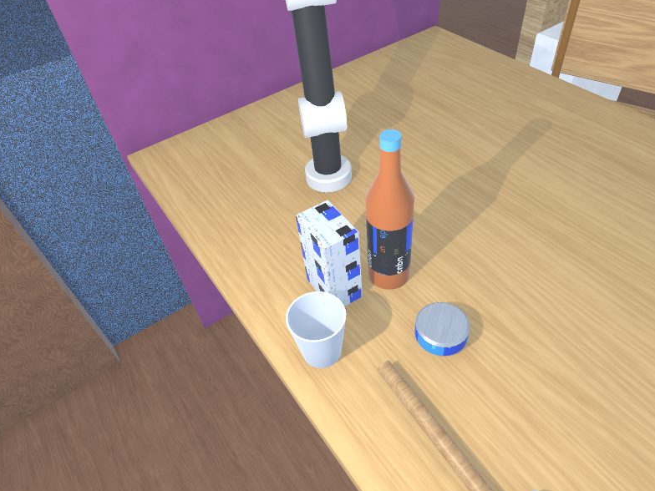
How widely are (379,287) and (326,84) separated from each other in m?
0.395

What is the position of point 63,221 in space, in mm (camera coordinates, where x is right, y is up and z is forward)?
(-748, 67, 1383)

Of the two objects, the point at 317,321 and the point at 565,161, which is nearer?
the point at 317,321

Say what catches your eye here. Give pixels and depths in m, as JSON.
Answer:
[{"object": "bottle", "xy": [389, 218], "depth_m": 0.746}, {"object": "cup", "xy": [317, 325], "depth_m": 0.803}, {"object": "can", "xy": [442, 329], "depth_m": 0.770}, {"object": "box", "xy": [331, 251], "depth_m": 0.742}]

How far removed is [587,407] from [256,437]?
41.61 inches

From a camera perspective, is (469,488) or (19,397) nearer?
(469,488)

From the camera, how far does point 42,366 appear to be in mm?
1521

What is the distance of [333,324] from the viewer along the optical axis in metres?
0.789

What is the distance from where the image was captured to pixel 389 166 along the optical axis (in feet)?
2.304

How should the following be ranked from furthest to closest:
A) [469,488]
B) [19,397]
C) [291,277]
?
[19,397], [291,277], [469,488]

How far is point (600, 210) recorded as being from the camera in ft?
3.159

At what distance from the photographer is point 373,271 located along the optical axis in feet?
2.828

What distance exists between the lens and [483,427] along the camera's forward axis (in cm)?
69.5

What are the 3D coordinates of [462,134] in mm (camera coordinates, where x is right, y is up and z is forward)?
(323, 265, 1171)

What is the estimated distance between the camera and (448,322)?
0.777m

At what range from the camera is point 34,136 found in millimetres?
1209

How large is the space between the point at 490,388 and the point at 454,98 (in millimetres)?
819

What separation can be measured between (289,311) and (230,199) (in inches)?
16.88
